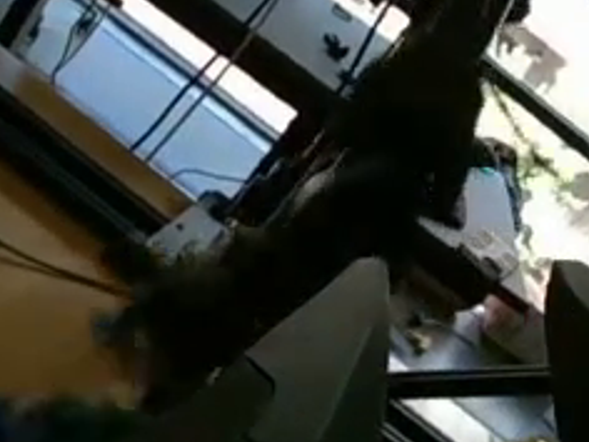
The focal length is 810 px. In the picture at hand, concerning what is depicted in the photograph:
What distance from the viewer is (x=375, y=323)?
3.46 inches

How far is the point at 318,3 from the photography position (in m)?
1.494

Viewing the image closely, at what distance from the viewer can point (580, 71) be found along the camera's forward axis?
3619 millimetres

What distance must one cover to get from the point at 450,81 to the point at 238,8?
72.5 cm

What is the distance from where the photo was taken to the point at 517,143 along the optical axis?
381.8 centimetres

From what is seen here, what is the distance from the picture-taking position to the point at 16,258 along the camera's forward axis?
69.2cm

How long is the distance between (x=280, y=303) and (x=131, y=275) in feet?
1.141

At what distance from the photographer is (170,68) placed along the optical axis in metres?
3.364

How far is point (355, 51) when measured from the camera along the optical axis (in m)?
1.423

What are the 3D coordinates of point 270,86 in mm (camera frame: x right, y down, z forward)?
(-31, -191, 1147)

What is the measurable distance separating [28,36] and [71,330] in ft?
7.136

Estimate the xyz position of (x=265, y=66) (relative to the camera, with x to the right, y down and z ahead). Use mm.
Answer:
(-38, -219, 1141)

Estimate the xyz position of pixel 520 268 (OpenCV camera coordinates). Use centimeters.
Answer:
(37.4, 7.9, 131.5)

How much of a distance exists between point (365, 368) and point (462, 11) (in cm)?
49.0

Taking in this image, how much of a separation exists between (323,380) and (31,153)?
77.3 cm

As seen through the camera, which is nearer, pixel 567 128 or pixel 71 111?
pixel 71 111

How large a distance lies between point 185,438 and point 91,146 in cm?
85.9

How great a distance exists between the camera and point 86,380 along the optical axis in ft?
2.085

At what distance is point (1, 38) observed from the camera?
2535 millimetres
